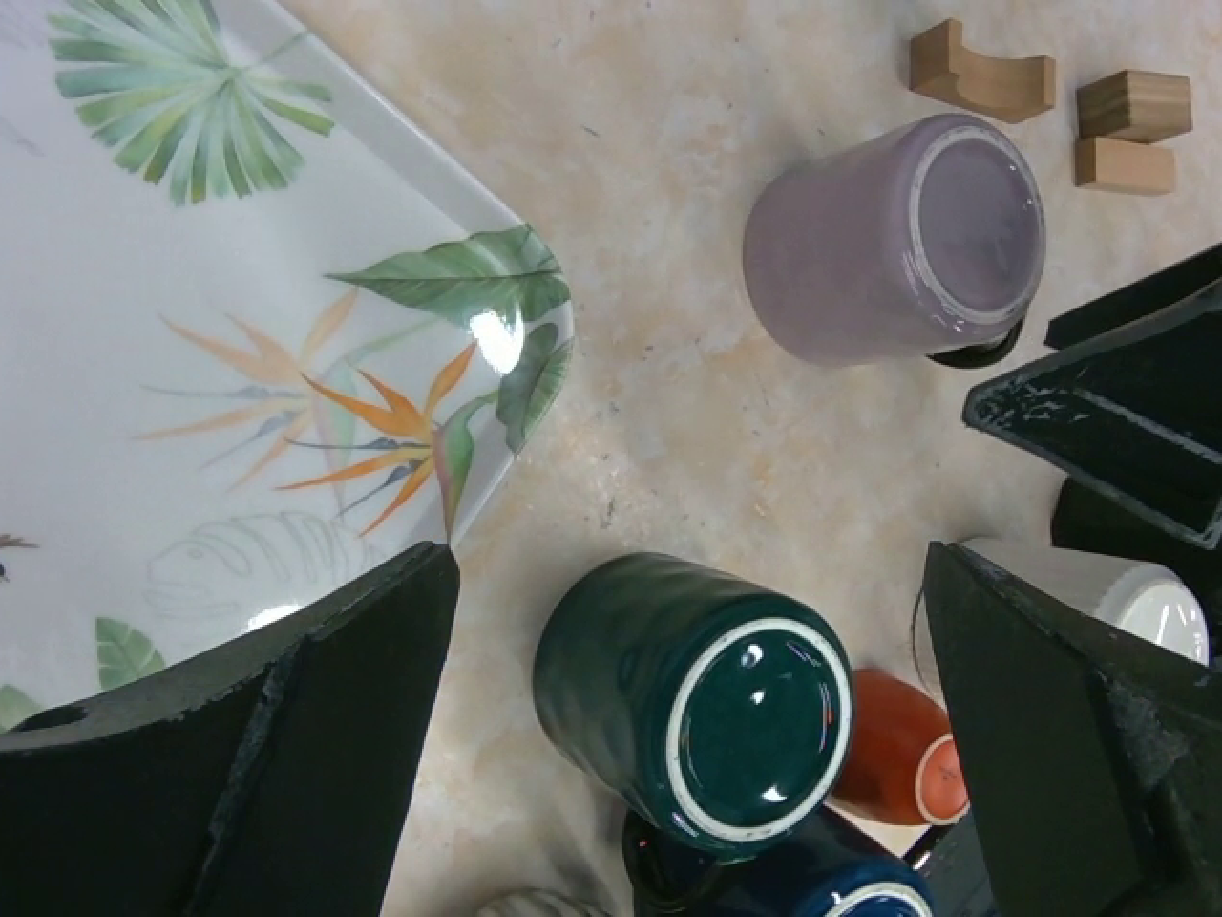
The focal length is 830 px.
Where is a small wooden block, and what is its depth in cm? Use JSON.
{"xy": [1131, 104], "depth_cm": 43.1}
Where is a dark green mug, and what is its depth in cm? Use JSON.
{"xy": [694, 698], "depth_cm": 24.2}
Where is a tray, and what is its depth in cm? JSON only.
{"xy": [220, 314], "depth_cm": 24.8}
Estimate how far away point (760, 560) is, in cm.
35.6
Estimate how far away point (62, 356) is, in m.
0.228
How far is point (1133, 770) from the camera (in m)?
0.081
